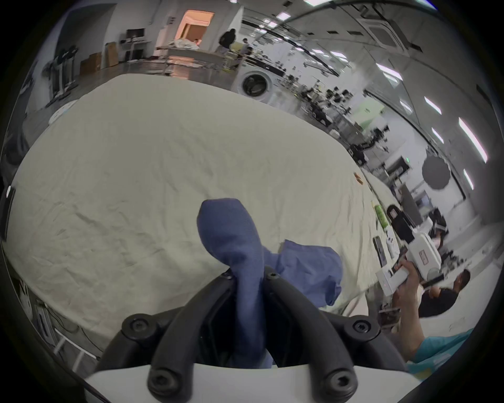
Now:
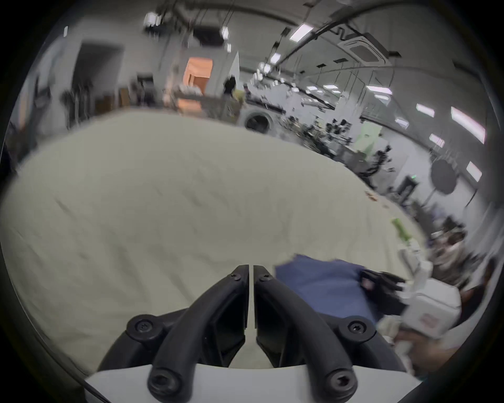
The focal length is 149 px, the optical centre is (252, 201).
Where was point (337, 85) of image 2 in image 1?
[346, 54]
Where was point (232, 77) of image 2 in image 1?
[232, 29]
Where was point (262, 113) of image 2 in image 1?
[261, 74]
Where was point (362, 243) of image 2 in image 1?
[337, 228]
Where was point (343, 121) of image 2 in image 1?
[345, 91]
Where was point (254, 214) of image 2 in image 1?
[252, 203]
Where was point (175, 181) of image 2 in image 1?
[183, 173]
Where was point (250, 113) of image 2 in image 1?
[249, 74]
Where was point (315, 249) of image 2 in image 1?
[296, 234]
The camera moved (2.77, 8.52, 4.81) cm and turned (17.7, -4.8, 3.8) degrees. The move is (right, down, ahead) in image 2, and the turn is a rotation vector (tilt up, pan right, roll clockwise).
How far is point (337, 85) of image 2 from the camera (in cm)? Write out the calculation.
Same point in image 1: (346, 54)
Lens distortion: too large to triangulate
Depth by eye ≈ 525.5 cm
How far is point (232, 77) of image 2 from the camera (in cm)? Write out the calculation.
Same point in image 1: (232, 29)
Lens distortion: too large to triangulate
Depth by eye ≈ 398.8 cm
